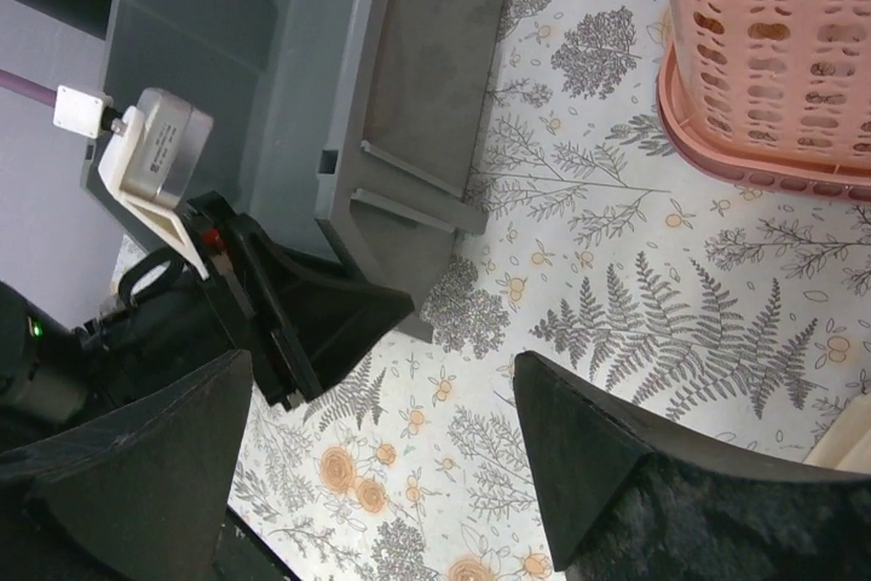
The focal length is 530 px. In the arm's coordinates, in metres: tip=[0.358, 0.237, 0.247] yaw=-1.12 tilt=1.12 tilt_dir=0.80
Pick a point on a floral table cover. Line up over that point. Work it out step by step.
Floral table cover: at (684, 283)
Going straight down, the gripper lands at: (602, 361)
Gap right in the picture ≈ 0.051 m
Gap up in the picture ≈ 0.046 m
Picture right, in the arm's axes = (cos(yaw), sin(yaw)) = (cos(-1.12), sin(-1.12)) = (0.436, -0.900)
Picture up, in the arm's axes = (-sin(yaw), cos(yaw)) = (0.900, 0.436)
Move = gap right × picture right + gap up × picture up = 0.051 × (0.436, -0.900) + 0.046 × (0.900, 0.436) = (0.064, -0.026) m
Target = tip + move = (0.358, 0.237) + (0.064, -0.026) = (0.422, 0.211) m
Length of the move = √(0.064² + (-0.026)²) = 0.069 m
Lined up already (within 0.02 m)? 0.069 ≥ 0.02, so no
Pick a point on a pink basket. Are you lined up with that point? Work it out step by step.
Pink basket: at (777, 69)
Going straight down, the gripper lands at: (602, 361)
Gap right in the picture ≈ 0.103 m
Gap up in the picture ≈ 0.119 m
Picture right, in the arm's axes = (cos(yaw), sin(yaw)) = (cos(-1.12), sin(-1.12)) = (0.436, -0.900)
Picture up, in the arm's axes = (-sin(yaw), cos(yaw)) = (0.900, 0.436)
Move = gap right × picture right + gap up × picture up = 0.103 × (0.436, -0.900) + 0.119 × (0.900, 0.436) = (0.152, -0.041) m
Target = tip + move = (0.358, 0.237) + (0.152, -0.041) = (0.510, 0.196) m
Length of the move = √(0.152² + (-0.041)²) = 0.157 m
Lined up (within 0.02 m)? 0.157 ≥ 0.02, so no
